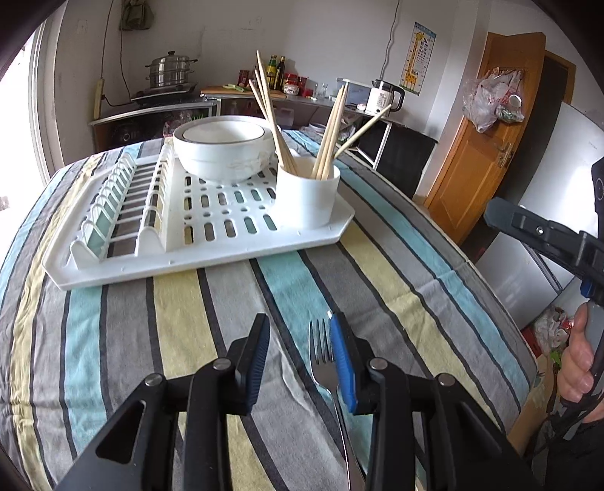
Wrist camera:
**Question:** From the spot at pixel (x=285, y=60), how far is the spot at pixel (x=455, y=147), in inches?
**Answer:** 61 inches.

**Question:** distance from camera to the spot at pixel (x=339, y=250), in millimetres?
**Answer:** 258 millimetres.

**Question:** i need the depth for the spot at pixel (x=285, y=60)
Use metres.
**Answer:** 1.12 metres.

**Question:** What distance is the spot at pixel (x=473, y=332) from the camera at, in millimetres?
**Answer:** 208 millimetres.

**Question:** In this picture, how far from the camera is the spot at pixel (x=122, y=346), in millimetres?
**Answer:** 135 millimetres.

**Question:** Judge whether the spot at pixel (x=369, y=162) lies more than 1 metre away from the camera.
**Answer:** Yes.

